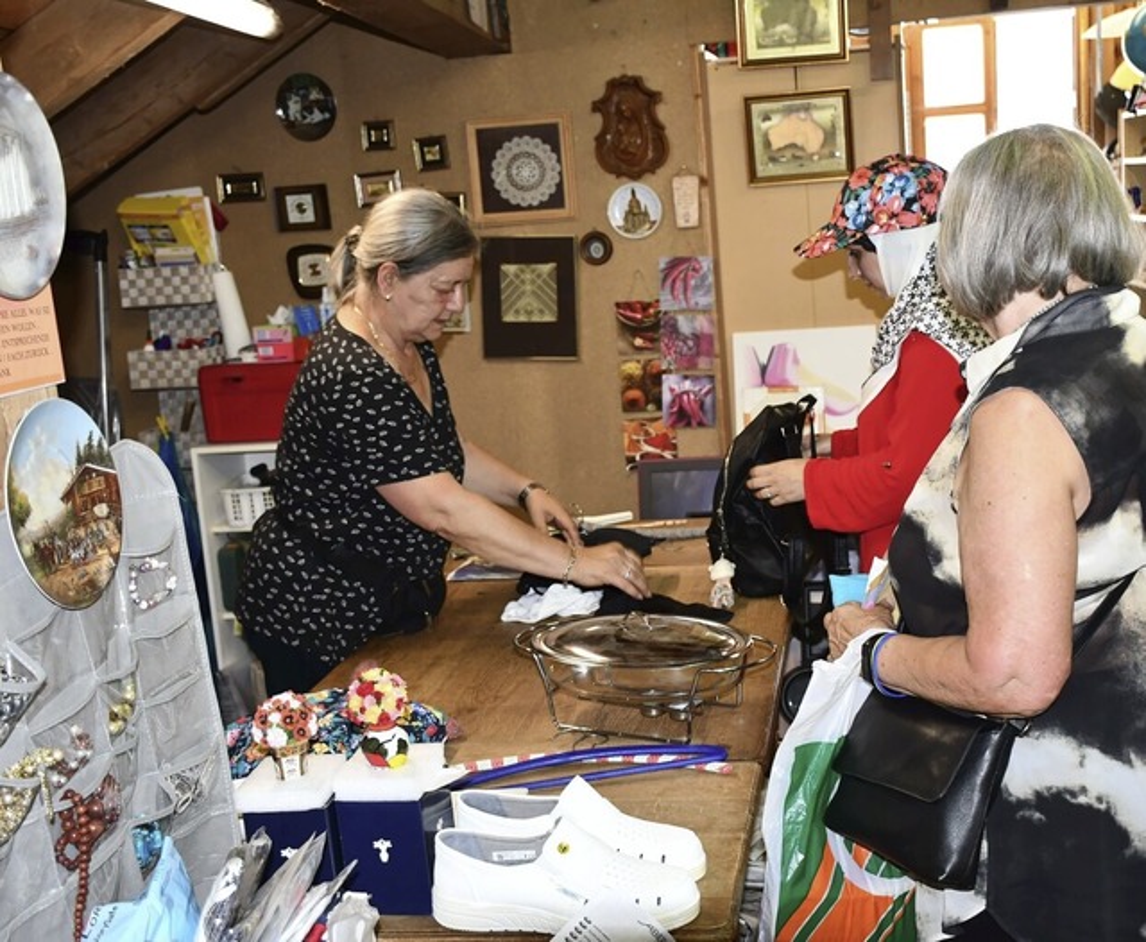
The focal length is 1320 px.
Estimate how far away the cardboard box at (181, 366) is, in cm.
536.7
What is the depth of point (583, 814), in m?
1.53
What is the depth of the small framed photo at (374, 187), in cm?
550.4
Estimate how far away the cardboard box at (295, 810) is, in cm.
153.1
